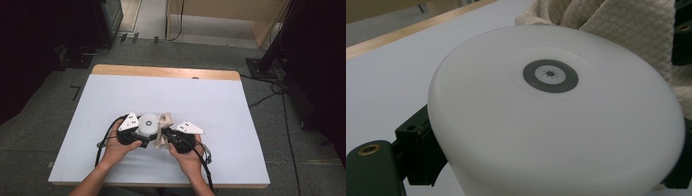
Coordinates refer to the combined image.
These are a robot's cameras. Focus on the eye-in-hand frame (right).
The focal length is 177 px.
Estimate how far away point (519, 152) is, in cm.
4.9
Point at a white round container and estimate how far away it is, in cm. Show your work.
Pixel: (558, 110)
Edge pixels: (428, 111), (681, 111)
Span in pixels = 681 - 428 = 253 px
Physical span: about 9.1 cm
Distance from the camera = focal length * physical span / span in pixels = 177 * 9.1 / 253 = 6.4 cm
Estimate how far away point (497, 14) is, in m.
0.415
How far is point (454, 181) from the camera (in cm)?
14.9
